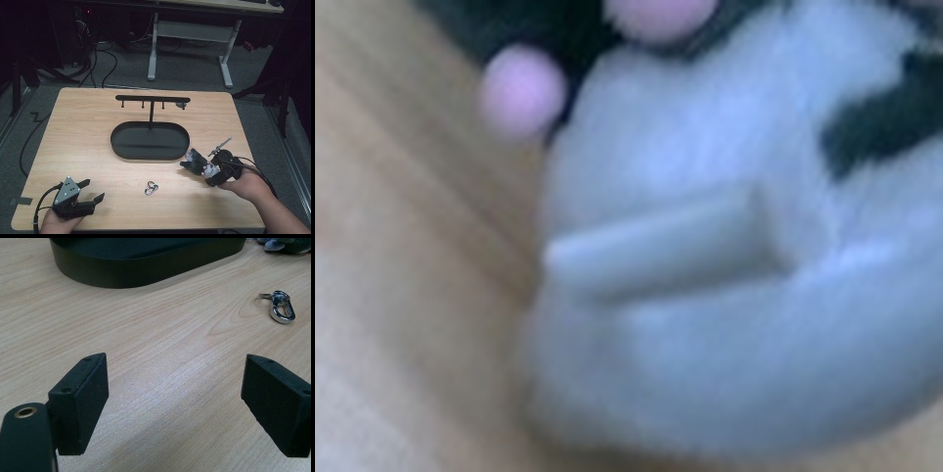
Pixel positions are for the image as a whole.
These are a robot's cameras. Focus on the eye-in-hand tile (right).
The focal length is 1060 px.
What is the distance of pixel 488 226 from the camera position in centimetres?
14.8

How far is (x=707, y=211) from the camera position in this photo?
98 mm

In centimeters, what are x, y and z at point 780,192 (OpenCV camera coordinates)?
(1.4, -0.4, 9.8)

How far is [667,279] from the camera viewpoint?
100mm

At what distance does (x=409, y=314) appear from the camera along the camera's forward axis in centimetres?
14.7

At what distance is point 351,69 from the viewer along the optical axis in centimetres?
14.7

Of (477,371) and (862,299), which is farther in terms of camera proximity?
(477,371)

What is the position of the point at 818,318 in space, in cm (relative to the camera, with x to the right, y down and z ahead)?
(1.8, 0.8, 10.0)

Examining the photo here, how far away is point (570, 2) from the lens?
0.353 ft

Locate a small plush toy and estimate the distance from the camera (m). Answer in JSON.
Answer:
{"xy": [769, 279], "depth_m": 0.099}

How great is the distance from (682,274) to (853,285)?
16 mm

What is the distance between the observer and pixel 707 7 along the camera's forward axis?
0.331ft

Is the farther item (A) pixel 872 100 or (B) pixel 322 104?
(B) pixel 322 104

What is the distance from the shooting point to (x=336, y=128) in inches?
5.77

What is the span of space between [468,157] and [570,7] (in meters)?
0.044

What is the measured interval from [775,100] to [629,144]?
0.014 meters
